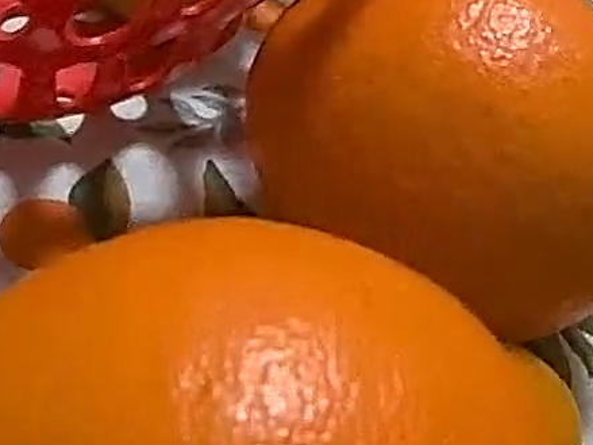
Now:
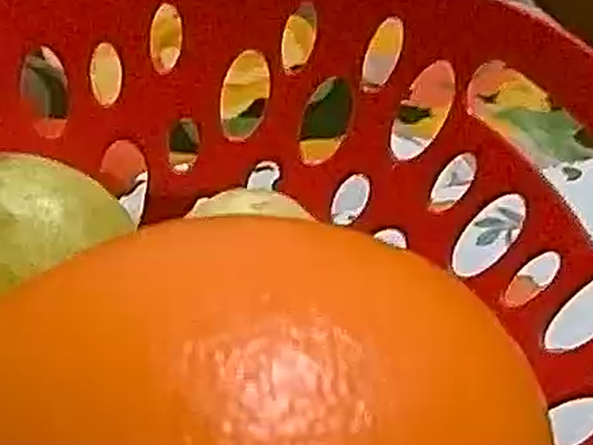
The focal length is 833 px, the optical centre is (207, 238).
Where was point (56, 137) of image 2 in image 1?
out of view
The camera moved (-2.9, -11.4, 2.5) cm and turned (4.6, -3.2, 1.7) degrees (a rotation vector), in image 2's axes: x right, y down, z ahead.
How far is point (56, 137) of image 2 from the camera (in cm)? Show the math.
In image 1: out of view, so can't triangulate
Depth ≈ 26.1 cm
